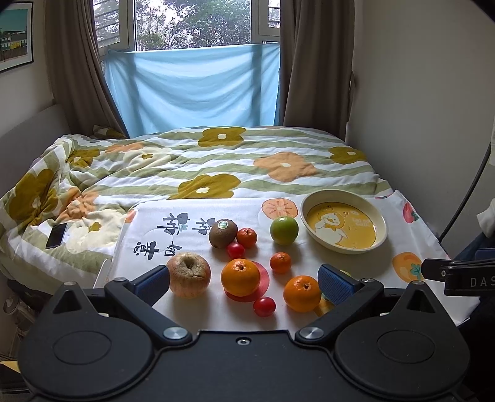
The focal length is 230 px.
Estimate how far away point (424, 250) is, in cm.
38.3
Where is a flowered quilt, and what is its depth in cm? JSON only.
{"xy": [86, 183], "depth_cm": 94.7}
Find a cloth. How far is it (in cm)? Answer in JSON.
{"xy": [317, 30], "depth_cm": 107.1}
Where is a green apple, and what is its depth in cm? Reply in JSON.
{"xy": [284, 228], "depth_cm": 41.4}
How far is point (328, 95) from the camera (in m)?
1.415
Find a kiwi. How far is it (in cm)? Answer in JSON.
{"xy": [222, 235], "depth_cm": 41.5}
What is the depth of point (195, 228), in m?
0.470
